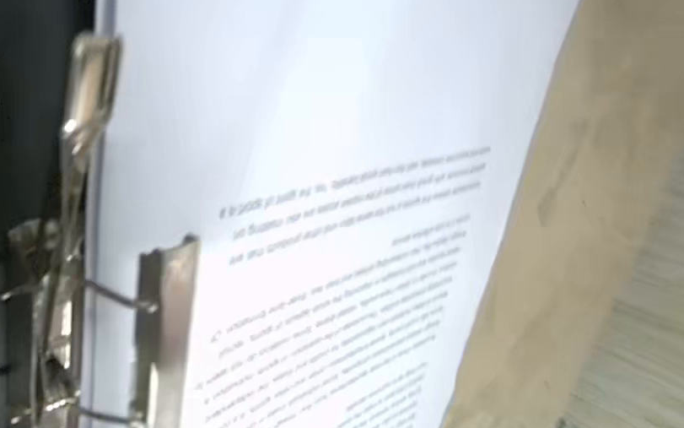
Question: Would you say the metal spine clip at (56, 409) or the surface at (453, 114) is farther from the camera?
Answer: The surface at (453, 114).

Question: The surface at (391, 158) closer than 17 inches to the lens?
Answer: Yes.

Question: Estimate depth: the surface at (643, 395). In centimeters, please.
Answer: Approximately 68.3 centimeters.

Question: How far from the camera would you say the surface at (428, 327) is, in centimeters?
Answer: Approximately 26.8 centimeters.

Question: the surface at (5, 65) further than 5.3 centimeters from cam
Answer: Yes.

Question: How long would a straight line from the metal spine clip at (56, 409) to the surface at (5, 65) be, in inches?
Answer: Approximately 2.8 inches.

